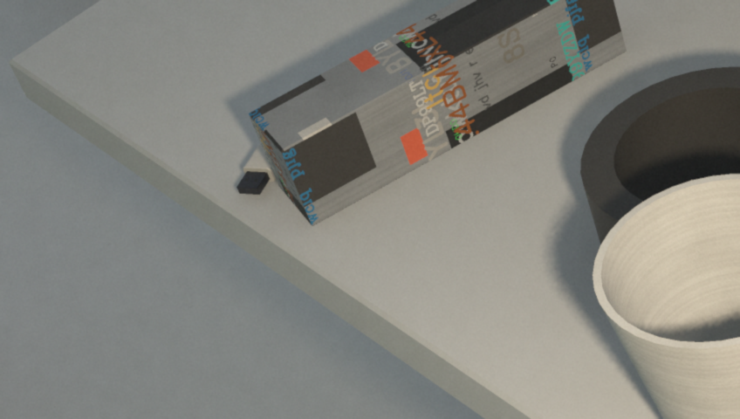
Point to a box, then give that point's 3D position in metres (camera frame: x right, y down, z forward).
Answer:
[427,93], at (0.027, -0.054, 0.859)

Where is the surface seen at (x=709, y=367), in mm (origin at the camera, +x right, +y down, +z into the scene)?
(115, 54, 628)

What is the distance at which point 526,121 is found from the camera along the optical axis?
0.88 m

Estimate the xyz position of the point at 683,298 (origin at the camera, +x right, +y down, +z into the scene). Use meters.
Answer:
(0.119, 0.034, 0.703)

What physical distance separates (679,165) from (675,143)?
12 mm

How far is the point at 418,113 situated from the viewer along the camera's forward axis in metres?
0.86

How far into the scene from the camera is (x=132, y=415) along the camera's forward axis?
184.5 centimetres

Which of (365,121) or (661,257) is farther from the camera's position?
(365,121)

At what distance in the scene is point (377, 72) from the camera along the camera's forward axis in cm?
86.4

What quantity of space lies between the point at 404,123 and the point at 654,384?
0.801 feet

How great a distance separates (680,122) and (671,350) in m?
0.19

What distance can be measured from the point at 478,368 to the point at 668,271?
0.10 metres

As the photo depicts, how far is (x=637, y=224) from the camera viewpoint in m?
0.68

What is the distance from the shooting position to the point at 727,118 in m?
0.79

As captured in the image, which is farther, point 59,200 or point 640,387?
point 59,200

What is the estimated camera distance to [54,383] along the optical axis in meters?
1.92

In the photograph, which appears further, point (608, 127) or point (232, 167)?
point (232, 167)

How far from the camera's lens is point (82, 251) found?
207.6 cm
